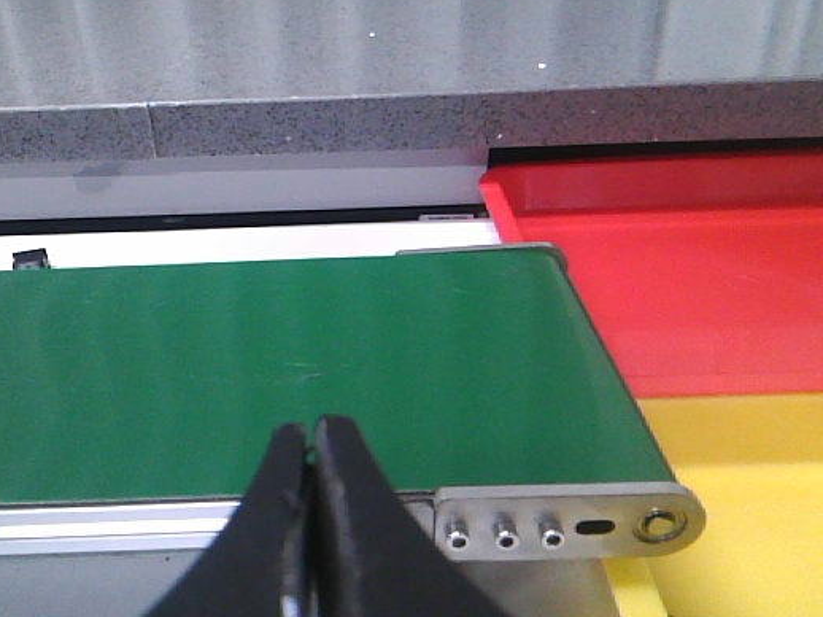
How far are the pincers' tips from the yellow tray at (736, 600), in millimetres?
231 millimetres
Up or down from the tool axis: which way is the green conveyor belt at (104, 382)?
down
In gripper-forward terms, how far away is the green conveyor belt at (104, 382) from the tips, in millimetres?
166 millimetres
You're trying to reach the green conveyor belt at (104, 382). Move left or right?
left
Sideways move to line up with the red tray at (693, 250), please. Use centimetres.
right 23.2 centimetres
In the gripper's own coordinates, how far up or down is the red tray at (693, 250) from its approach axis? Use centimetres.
down 9.0 centimetres
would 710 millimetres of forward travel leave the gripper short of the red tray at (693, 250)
no
